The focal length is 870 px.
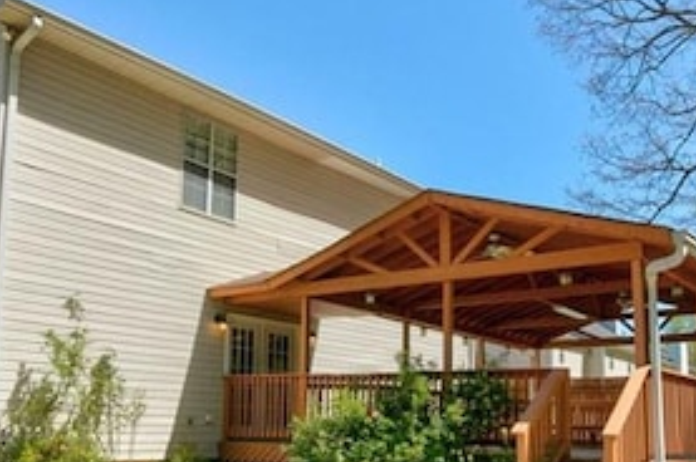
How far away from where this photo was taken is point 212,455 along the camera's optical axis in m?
12.7

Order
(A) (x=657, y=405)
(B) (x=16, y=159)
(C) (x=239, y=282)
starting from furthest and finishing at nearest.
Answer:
(C) (x=239, y=282) → (B) (x=16, y=159) → (A) (x=657, y=405)

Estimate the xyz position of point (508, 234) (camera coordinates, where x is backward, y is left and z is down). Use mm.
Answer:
(-11007, -1981, 41)

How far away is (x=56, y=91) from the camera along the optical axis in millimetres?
10981

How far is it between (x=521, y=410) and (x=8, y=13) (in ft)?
25.0

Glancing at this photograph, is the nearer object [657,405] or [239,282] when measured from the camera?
[657,405]

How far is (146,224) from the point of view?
12.1 metres

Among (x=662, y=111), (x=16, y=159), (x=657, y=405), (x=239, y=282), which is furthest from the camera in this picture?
(x=662, y=111)

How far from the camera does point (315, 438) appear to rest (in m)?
10.2

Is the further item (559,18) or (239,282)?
(559,18)

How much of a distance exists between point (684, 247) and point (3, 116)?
25.8 ft

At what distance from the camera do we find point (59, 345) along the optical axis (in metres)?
10.5

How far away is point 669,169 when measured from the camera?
21.0 meters

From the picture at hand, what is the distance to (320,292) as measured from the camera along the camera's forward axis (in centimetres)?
1187

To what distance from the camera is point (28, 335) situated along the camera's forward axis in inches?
406

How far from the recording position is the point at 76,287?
1098 cm

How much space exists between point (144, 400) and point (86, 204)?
2.77 m

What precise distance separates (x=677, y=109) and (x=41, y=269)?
52.3 ft

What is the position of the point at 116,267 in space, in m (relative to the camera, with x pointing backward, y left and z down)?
(-11.55, 3.15, 0.49)

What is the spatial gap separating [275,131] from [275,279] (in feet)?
10.1

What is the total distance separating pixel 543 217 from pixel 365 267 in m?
2.79

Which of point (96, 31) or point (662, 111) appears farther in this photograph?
point (662, 111)

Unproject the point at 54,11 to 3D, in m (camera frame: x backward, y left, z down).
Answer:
(-10.51, 3.68, -2.74)
